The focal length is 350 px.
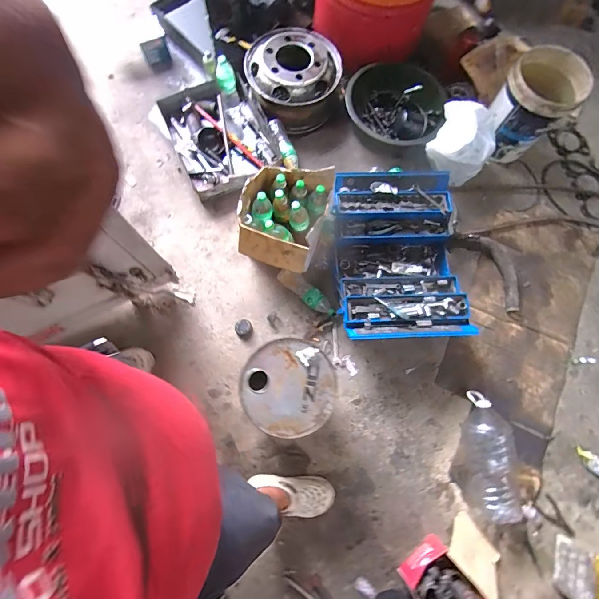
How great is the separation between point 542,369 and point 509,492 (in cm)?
52.5

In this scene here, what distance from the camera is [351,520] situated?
1.24 m

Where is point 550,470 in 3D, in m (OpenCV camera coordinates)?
(0.934, 0.635, 1.300)

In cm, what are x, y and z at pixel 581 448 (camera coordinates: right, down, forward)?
(107.3, 56.5, 132.8)

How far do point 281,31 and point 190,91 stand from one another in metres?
0.54

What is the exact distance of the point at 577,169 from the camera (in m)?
1.75

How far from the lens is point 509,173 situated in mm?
1717

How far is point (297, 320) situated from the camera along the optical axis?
142.1 cm

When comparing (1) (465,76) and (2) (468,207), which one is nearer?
(2) (468,207)

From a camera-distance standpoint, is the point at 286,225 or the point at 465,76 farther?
the point at 465,76

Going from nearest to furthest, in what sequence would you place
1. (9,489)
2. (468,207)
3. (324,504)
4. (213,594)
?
(9,489) < (213,594) < (324,504) < (468,207)

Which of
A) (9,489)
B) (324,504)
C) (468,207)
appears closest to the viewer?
(9,489)

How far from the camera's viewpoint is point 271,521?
2.520 ft

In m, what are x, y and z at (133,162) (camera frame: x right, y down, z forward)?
(-0.701, -0.579, 1.482)

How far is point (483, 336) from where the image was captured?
4.814ft

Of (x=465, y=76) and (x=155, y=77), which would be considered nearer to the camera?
(x=155, y=77)

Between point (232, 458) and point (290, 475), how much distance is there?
21.3cm

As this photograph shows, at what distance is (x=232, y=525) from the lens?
64.6 cm

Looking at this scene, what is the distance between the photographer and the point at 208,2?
1.82 meters

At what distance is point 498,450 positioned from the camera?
1.19m

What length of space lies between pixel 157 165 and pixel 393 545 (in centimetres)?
173.4

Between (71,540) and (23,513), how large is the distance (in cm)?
4.1

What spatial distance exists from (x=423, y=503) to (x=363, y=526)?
0.24 metres
